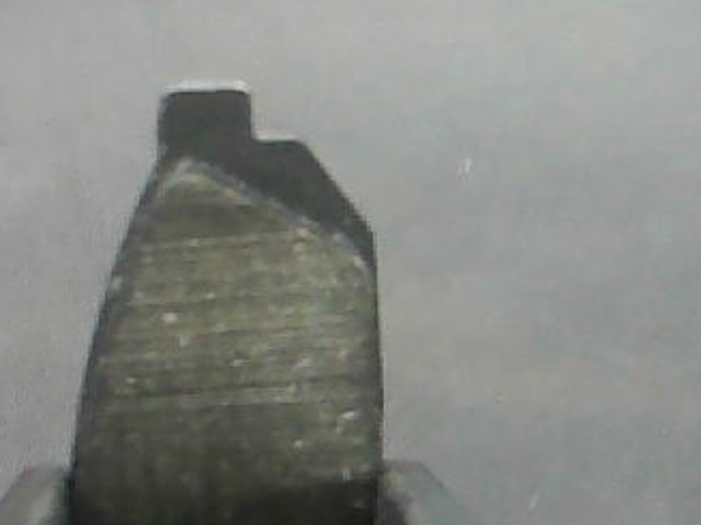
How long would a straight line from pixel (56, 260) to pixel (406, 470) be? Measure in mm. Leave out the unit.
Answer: 399
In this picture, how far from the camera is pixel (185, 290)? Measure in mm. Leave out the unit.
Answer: 117
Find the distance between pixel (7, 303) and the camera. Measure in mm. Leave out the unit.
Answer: 467
